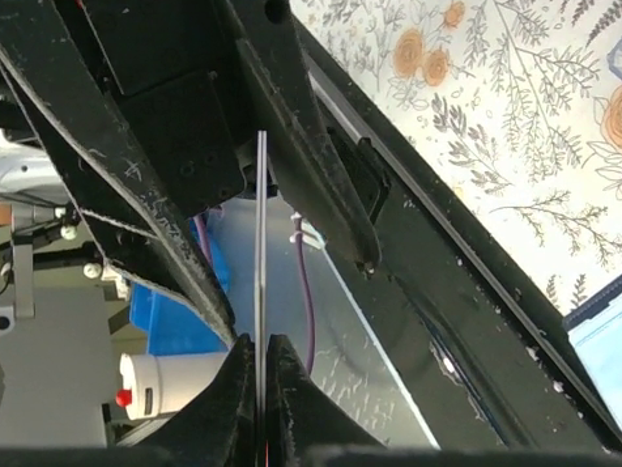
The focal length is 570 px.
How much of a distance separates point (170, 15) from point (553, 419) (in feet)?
1.049

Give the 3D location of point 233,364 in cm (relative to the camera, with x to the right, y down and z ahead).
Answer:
(-1.6, 2.7, 11.3)

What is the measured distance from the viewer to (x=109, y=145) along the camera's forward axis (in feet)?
0.500

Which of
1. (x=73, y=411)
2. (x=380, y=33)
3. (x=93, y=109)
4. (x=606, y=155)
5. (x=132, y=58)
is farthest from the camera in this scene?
(x=73, y=411)

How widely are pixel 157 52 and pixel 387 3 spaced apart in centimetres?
38.6

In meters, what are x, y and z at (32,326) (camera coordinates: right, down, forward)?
(-1.317, 0.436, 2.541)

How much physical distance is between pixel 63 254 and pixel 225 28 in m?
1.371

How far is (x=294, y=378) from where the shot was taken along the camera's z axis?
104 millimetres

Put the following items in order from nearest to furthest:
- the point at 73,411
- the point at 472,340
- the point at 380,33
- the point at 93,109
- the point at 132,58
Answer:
the point at 93,109 < the point at 132,58 < the point at 472,340 < the point at 380,33 < the point at 73,411

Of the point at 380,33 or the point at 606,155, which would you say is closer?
the point at 606,155

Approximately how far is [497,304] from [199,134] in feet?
0.908

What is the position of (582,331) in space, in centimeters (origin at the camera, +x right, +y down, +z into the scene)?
(15.3, 5.6, 33.0)

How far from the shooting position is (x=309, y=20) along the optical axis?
64.8cm

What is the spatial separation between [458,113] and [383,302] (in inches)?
6.76

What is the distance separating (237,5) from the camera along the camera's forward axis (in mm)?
165

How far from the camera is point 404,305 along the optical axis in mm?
481

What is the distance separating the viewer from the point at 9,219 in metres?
0.815

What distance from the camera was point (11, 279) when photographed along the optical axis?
34.94 inches

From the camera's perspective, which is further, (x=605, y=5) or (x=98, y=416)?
(x=98, y=416)

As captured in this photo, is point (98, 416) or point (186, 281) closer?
point (186, 281)

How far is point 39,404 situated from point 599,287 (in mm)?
2426

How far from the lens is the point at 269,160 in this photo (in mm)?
189

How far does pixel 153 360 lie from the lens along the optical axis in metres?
0.754
